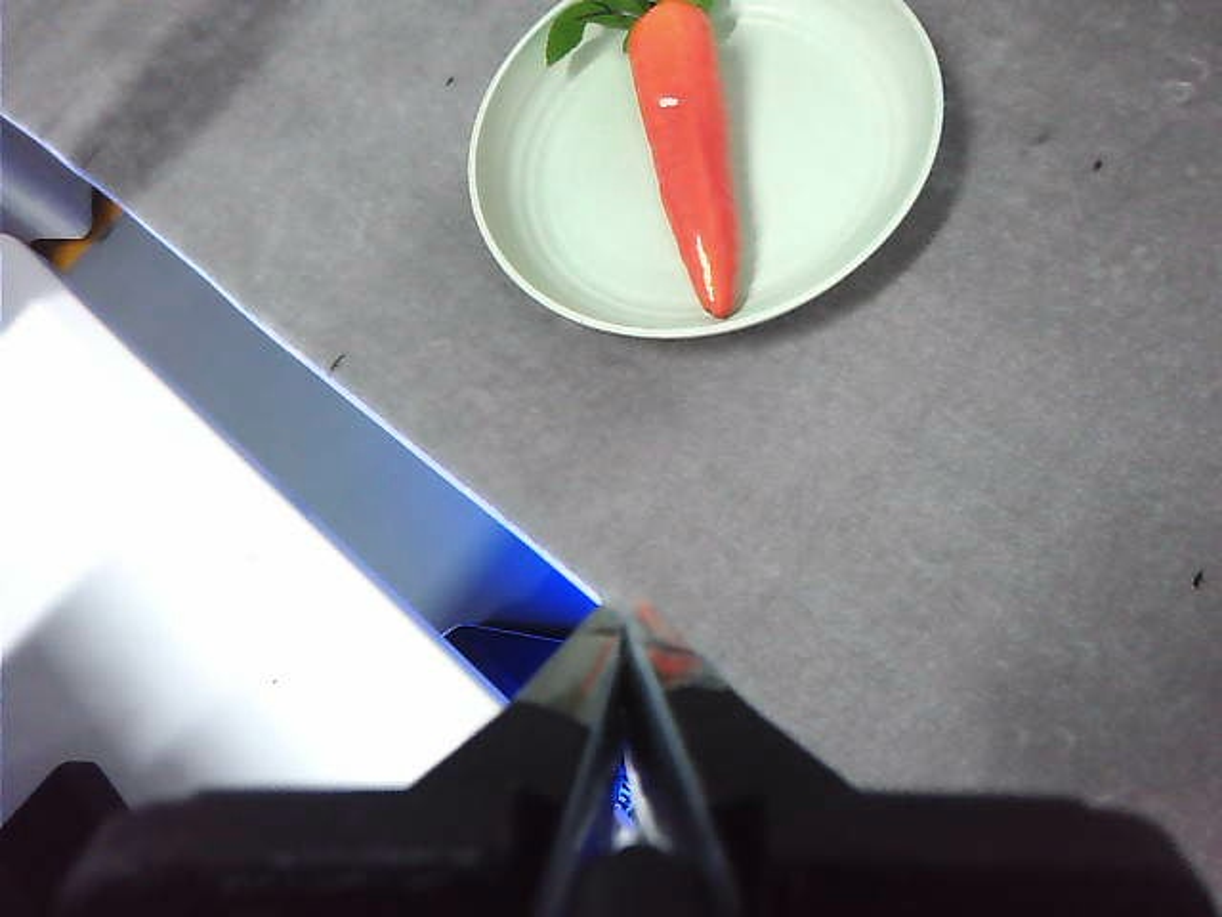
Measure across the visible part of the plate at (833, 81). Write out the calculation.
Actual size: about 19.3 cm
Edge pixels: (468, 169), (928, 169)
Size in the image = 928 - 468 = 460 px
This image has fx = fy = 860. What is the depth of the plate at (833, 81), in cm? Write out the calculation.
Distance = focal length * actual size / size in the image = 860 * 19.3 / 460 = 36.1 cm
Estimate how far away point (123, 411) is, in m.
0.425
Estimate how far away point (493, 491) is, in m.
0.353
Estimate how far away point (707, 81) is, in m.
0.360
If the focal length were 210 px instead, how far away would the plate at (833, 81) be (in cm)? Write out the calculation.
Distance = focal length * actual size / size in the image = 210 * 19.3 / 460 = 8.8 cm
